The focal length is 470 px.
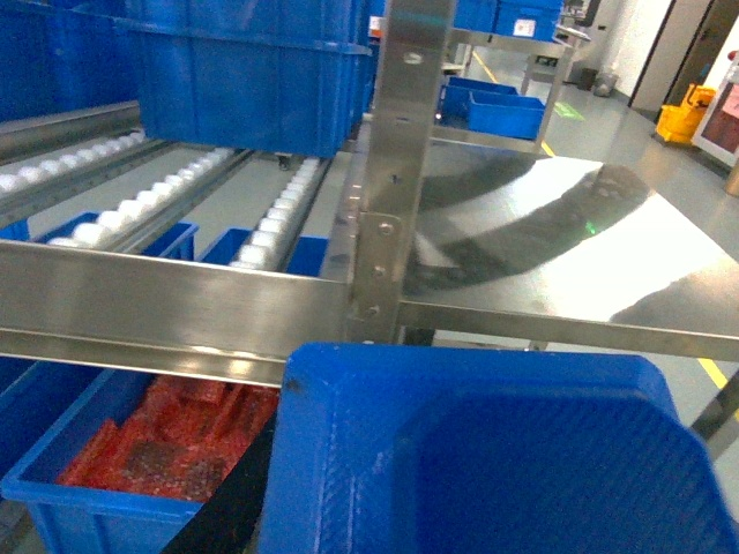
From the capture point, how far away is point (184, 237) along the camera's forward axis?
1.29 metres

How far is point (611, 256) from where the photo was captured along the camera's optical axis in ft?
2.28

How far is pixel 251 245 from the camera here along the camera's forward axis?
41.6cm

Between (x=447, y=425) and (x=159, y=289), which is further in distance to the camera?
(x=159, y=289)

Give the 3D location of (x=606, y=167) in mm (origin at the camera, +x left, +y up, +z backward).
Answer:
(-499, 269, -1027)

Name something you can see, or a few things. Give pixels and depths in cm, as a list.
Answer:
- blue bin (243, 69): 68.4 cm

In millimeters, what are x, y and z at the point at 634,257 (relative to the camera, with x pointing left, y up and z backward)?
(-383, 47, -701)

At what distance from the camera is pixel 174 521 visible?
566 mm

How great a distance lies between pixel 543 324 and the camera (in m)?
0.55

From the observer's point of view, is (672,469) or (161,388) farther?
(161,388)

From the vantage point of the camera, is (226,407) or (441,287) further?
(226,407)

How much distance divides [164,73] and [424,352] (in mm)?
744

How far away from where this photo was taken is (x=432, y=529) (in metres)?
0.09

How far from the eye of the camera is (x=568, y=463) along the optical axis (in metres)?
0.10

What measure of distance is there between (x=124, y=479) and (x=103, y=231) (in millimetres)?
426

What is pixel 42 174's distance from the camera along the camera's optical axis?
20.77 inches

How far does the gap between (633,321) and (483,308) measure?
0.19 m

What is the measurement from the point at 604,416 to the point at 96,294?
0.33 meters
